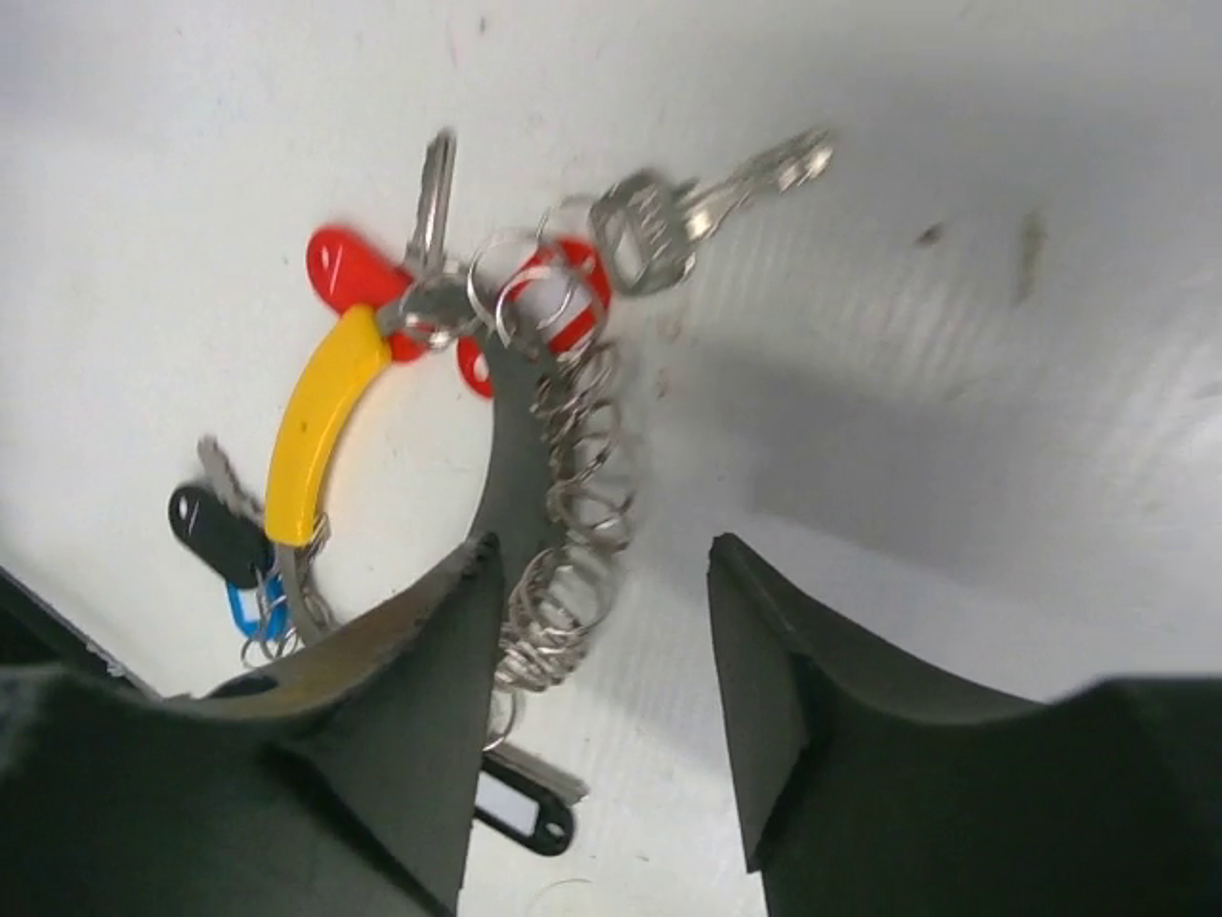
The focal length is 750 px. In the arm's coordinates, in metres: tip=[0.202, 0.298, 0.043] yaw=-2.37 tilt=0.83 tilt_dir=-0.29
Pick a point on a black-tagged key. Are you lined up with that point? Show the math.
Black-tagged key: pixel (218, 535)
Spot straight below the gripper: (660, 522)
Error right in the image ≈ -0.157 m
Error up in the image ≈ -0.023 m
Image right, in the arm's axes = (cos(yaw), sin(yaw)) = (cos(-2.37), sin(-2.37)) = (-0.717, -0.697)
Image up, in the arm's axes = (-sin(yaw), cos(yaw)) = (0.697, -0.717)
Move = error right × image right + error up × image up = -0.157 × (-0.717, -0.697) + (-0.023) × (0.697, -0.717) = (0.097, 0.126) m
Target = tip + move = (0.202, 0.298) + (0.097, 0.126) = (0.299, 0.424) m
Length of the move = √(0.097² + 0.126²) = 0.159 m
Lined up (within 0.02 m)? 0.159 ≥ 0.02, so no
